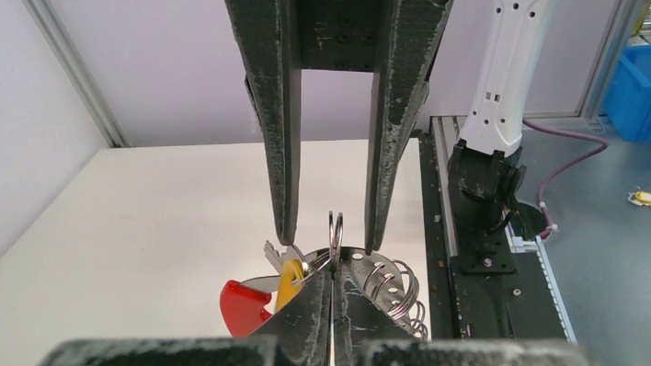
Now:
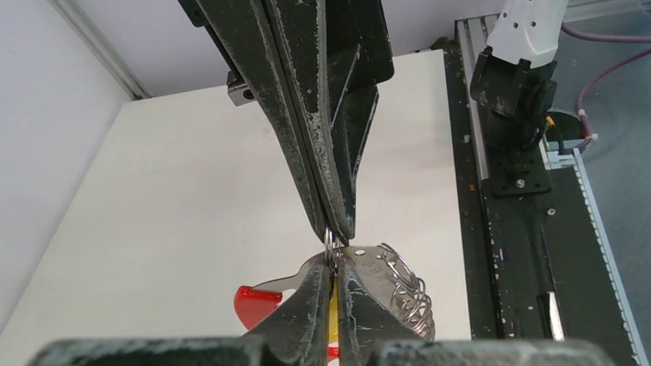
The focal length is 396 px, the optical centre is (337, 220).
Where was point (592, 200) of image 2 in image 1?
[554, 284]
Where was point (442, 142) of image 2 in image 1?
[414, 219]
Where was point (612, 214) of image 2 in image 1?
[573, 300]
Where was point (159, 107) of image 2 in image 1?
[137, 156]
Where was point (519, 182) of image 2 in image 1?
[487, 261]
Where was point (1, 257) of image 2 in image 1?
out of view
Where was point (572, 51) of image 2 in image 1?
[533, 153]
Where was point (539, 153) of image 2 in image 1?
[505, 236]
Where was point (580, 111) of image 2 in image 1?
[541, 204]
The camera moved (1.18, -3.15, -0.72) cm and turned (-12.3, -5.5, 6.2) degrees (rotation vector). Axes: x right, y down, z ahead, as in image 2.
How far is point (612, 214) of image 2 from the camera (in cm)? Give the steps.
In image 1: (573, 300)
Lens distortion: small
Without the rotation = (573, 300) rotated by (12.3, 5.5, -6.2) degrees = (627, 187)
Disparity in y = 187 - 214 = -27 px
Pixels from centre = 187 - 220 = -33 px
Depth = (focal length * move down - pixels from centre * move ahead) / disparity = (396 * (-3.15) - (-33) * (-0.72)) / (-27) = (-1247.4 - 23.76) / (-27) = -1271.16 / (-27) = 47.1 cm
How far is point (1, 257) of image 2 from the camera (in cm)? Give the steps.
In image 1: out of view, so can't triangulate
Estimated depth: about 62.4 cm
